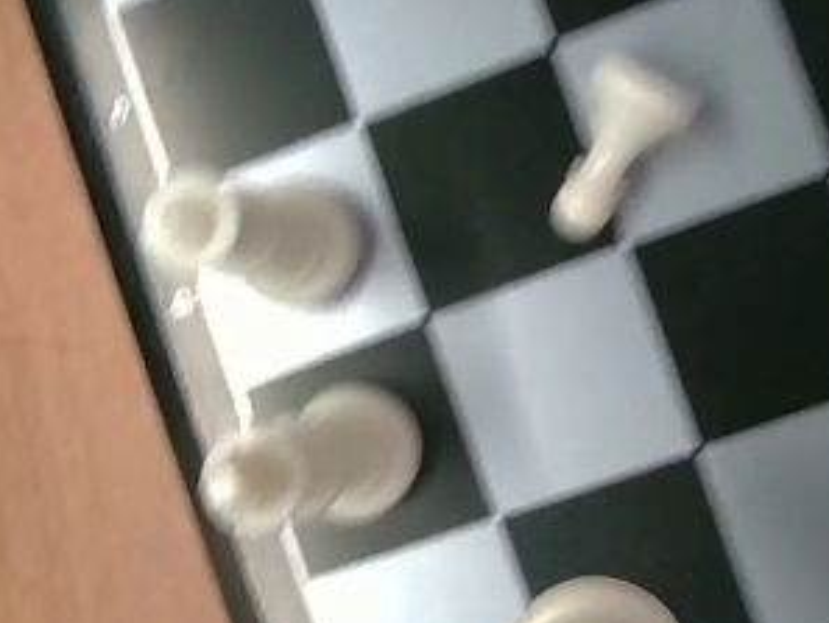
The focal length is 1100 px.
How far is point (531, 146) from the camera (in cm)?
16.2
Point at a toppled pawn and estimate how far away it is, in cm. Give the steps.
Position in the image: (643, 110)
Edges: (572, 238), (655, 73)
Apparent size = √((655 - 572)² + (238 - 73)²) = 185 px
Real size ≈ 2.7 cm
Distance = focal length × real size / apparent size = 1100 × 2.7 / 185 = 16.1 cm
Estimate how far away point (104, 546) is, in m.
0.190
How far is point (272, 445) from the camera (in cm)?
12.7
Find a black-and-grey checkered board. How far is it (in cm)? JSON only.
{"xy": [746, 406], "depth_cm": 15.8}
